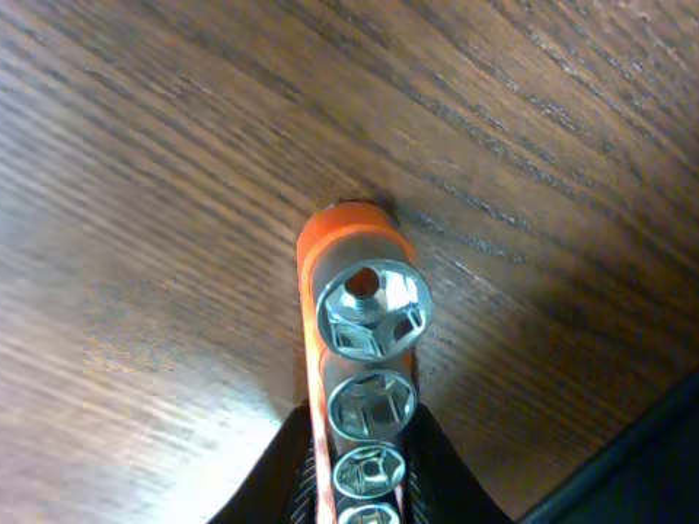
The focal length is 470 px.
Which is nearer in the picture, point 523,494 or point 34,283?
point 34,283

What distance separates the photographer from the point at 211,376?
9.2cm

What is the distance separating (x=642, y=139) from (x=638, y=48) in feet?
0.052

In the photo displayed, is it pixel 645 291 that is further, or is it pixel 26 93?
pixel 645 291

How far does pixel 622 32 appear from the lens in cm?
7.6

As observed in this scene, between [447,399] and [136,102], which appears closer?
[136,102]

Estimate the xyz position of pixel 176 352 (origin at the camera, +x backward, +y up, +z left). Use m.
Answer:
(-0.089, -0.017, 0.032)

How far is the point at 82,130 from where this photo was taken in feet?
0.236

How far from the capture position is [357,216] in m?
0.077

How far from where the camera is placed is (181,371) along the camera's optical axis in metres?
0.091

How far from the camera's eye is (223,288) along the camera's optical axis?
0.085 m

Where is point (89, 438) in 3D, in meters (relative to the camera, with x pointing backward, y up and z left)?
(-0.095, -0.035, 0.052)

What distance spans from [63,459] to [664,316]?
0.428 ft

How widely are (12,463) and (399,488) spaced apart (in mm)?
77

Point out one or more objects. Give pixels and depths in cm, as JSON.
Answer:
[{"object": "orange socket rail", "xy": [342, 219], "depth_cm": 7.7}]

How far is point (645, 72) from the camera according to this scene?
79mm

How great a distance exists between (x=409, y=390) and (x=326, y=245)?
0.026 meters

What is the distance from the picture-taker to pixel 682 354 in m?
0.107
